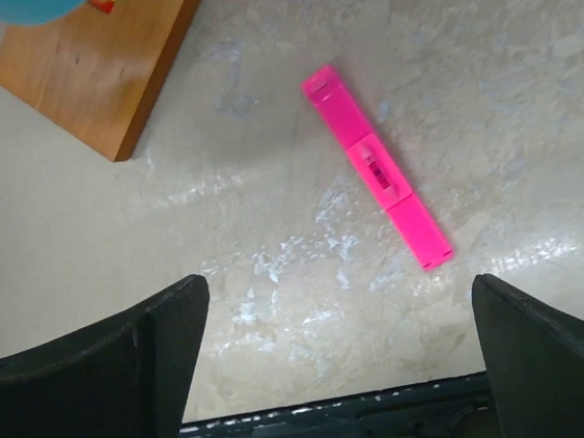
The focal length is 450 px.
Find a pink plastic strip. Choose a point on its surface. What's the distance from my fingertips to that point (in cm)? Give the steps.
Where the fingertips would meet: pixel (339, 282), depth ≈ 15.0 cm
Pink plastic strip: pixel (325, 89), depth ≈ 30.8 cm
Forward = object depth - fingertip depth = 30.8 - 15.0 = 15.8 cm
Right of the fingertips ≈ -1.2 cm
Down from the fingertips ≈ -11.6 cm
Distance = √(forward² + right² + down²) = √(15.8² + (-1.2)² + (-11.6)²) = 19.6 cm
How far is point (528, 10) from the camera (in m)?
0.283
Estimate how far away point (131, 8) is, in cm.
31.3
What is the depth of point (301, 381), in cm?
37.4
